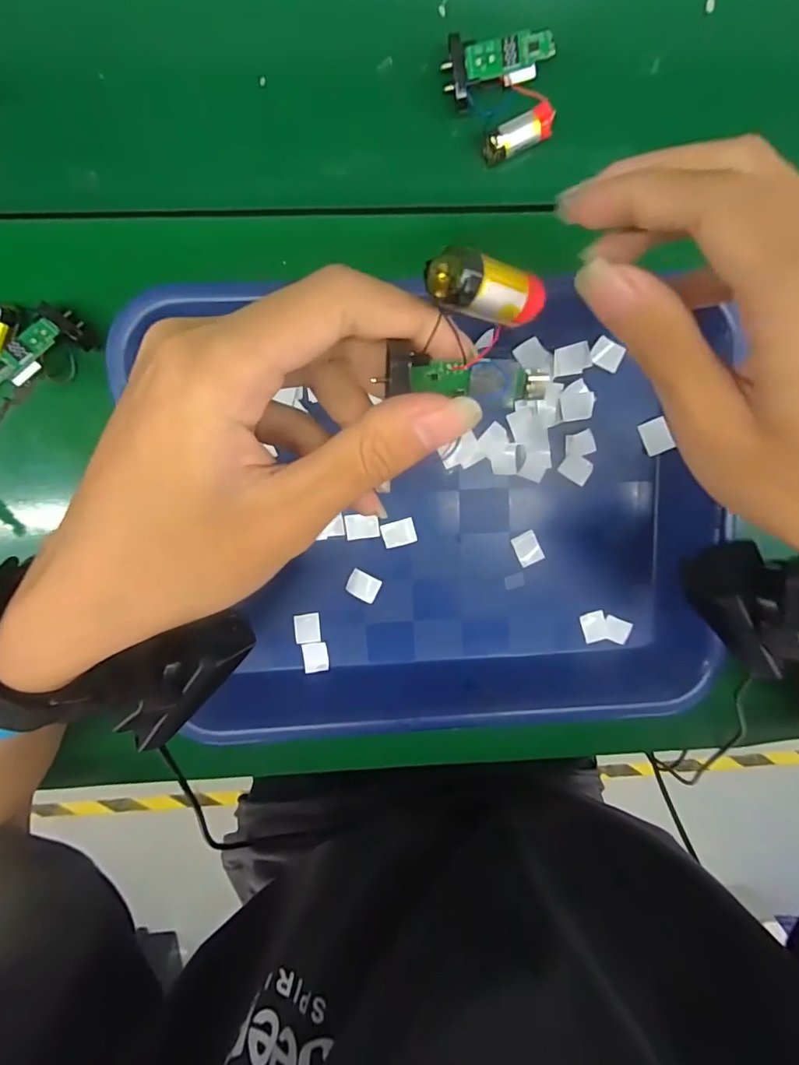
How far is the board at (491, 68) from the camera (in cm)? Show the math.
Opposite edges: (497, 37), (497, 164)
True size: about 6.7 cm
Size in the image = 164 - 37 = 127 px
Focal length: about 520 px
Distance from the camera = focal length * true size / size in the image = 520 * 6.7 / 127 = 27.4 cm
